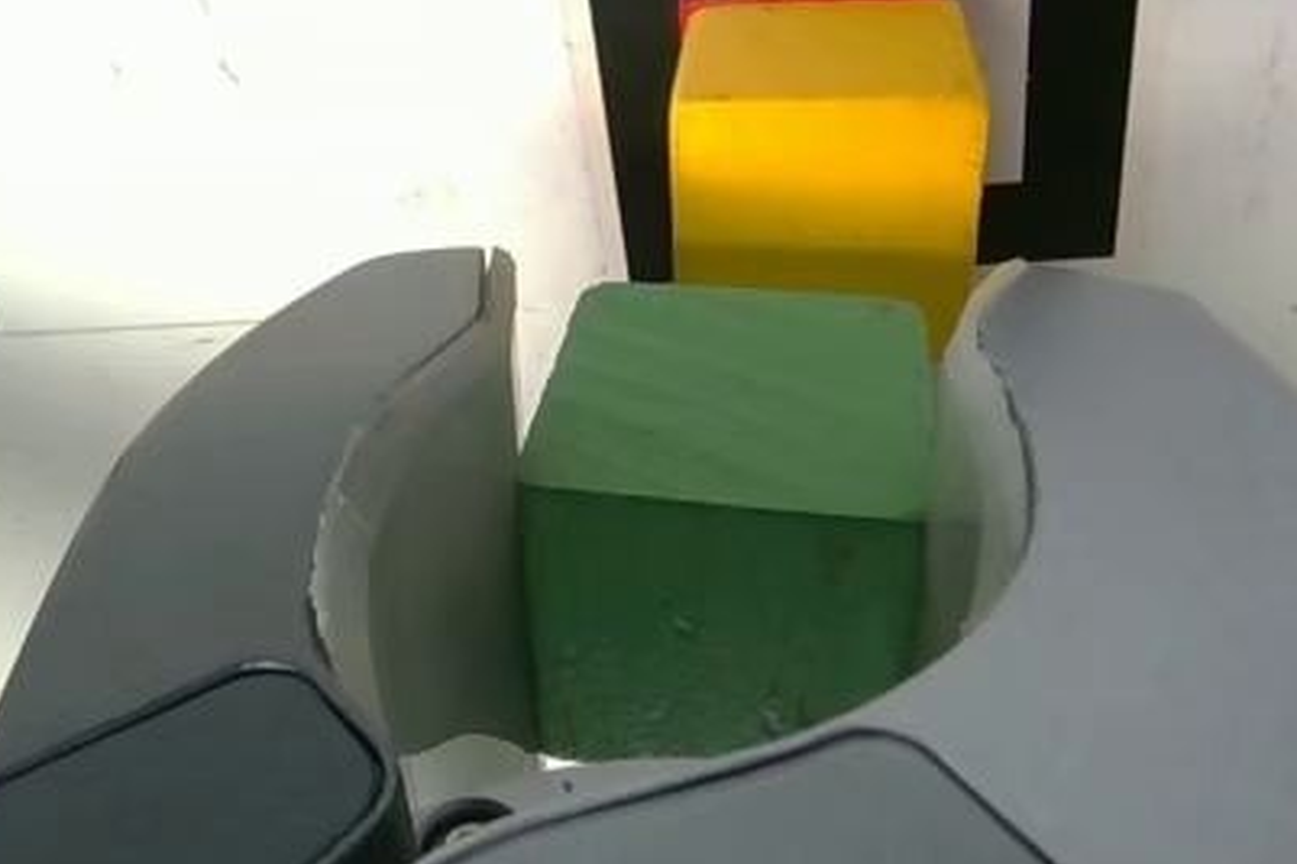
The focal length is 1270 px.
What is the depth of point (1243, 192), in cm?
23.8
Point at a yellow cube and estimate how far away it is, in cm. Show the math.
Position in the image: (829, 127)
Edge pixels: (671, 144), (982, 179)
Span in the image = √((982 − 671)² + (179 − 144)²) = 313 px
Actual span ≈ 3.9 cm
Distance from the camera = focal length × actual span / span in the image = 1270 × 3.9 / 313 = 15.8 cm
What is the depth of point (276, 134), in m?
0.268
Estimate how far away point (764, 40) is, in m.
0.179
